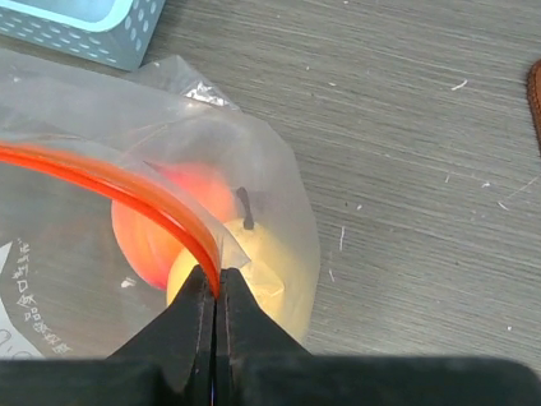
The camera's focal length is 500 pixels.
Question: Compute the depth of the point at (489, 156) in camera coordinates. Report lengths in cm.
Answer: 36.2 centimeters

Question: Checking: how far is the point at (21, 243) from my camera right now (cm)?
Answer: 35.7 centimeters

Question: What's the distance from my viewpoint to the point at (59, 234) (cm)?
Answer: 35.7 centimeters

Question: Please report the distance between the lens and the point at (394, 174). Report lengths in cm.
Answer: 36.0 centimeters

Question: What's the z-distance of the point at (204, 40) from the camera (cm)?
Answer: 37.8 centimeters

Question: Along the viewing direction, how far away is the point at (360, 127) (cm)?
Answer: 36.6 centimeters

